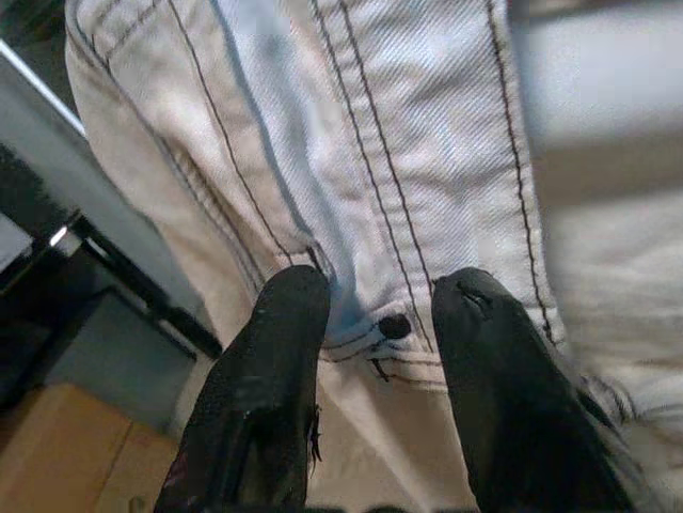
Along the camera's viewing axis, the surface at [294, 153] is 0.109 metres out.
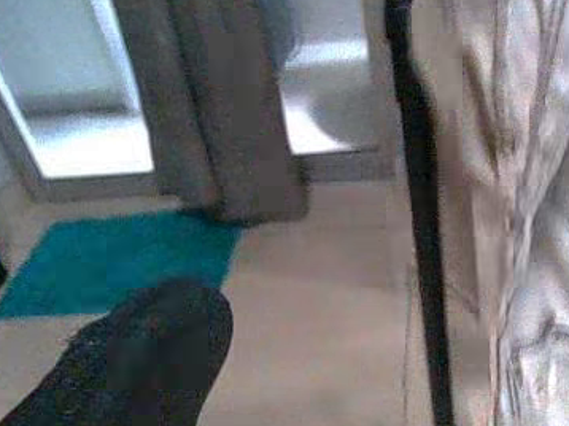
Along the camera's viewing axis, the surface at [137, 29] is 1.140 metres out.
